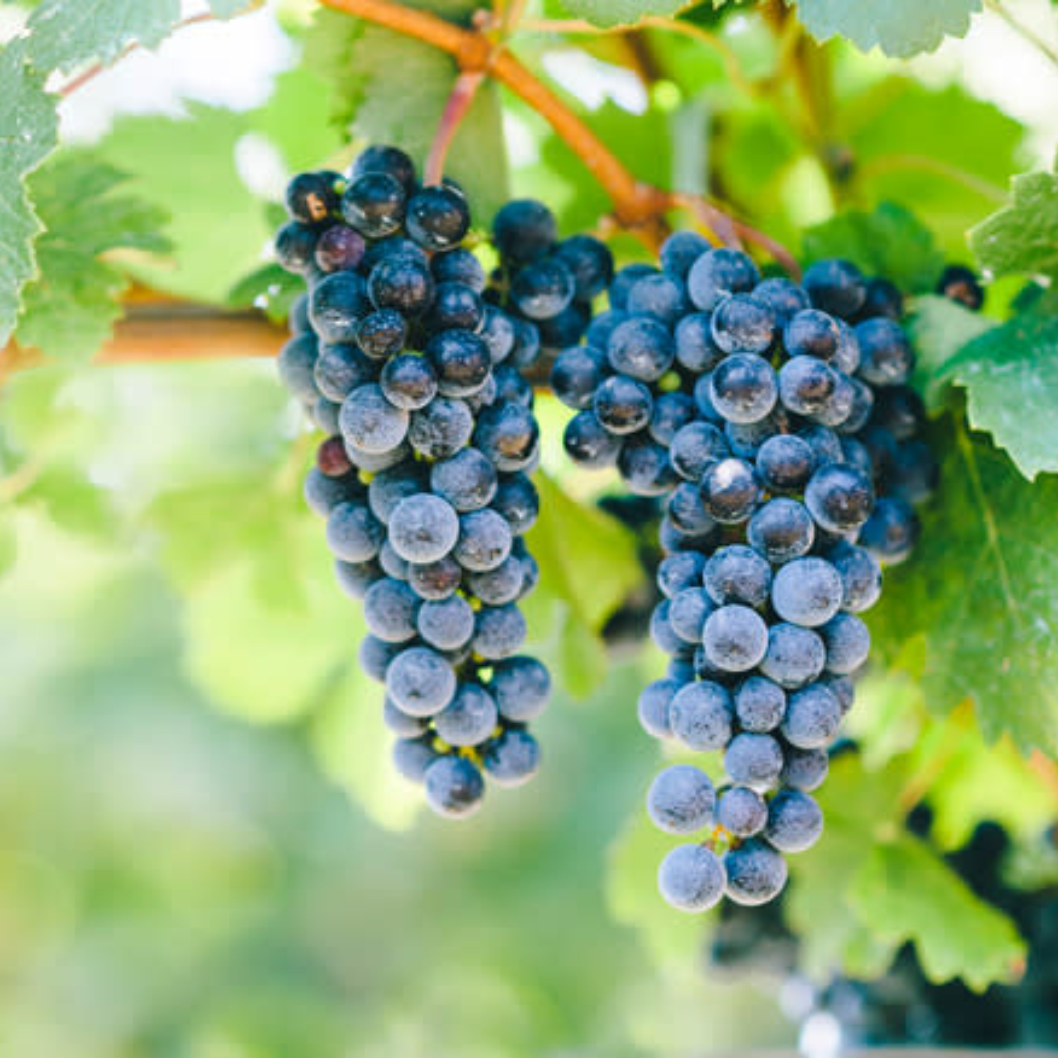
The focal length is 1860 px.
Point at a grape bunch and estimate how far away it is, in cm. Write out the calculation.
Position in the image: (750, 527)
Edge pixels: (740, 252), (750, 904)
Apparent size = sqrt((750 - 740)^2 + (904 - 252)^2) = 652 px
Physical size ≈ 14.9 cm
Distance = focal length * physical size / apparent size = 1860 * 14.9 / 652 = 42.5 cm
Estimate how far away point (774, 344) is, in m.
0.43
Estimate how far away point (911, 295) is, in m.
0.49
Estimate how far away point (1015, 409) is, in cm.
44.7
